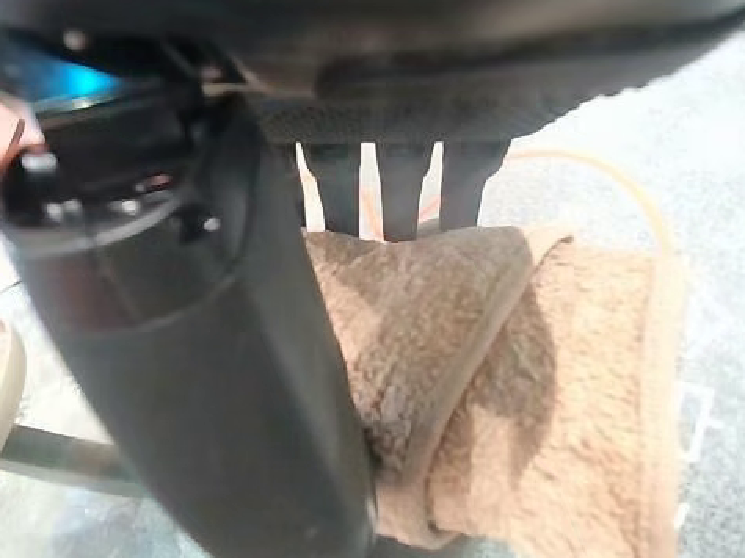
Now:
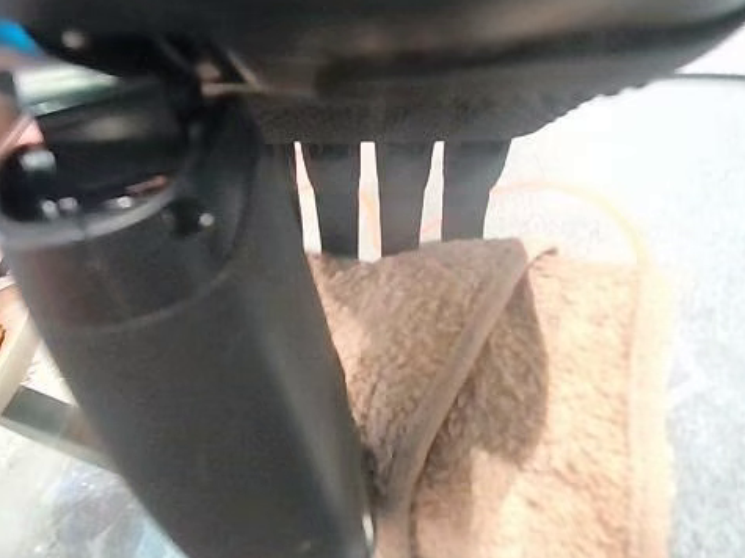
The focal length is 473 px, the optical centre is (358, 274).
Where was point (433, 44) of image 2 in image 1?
on the gripper
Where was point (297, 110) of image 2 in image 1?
on the gripper
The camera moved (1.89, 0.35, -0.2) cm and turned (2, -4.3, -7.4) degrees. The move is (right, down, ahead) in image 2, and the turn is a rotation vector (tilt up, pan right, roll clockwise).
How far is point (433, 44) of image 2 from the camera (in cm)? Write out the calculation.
In image 1: it moves with the camera, so can't triangulate
Depth ≈ 4.9 cm
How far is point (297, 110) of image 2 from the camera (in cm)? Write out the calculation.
In image 1: it moves with the camera, so can't triangulate
Depth ≈ 6.1 cm
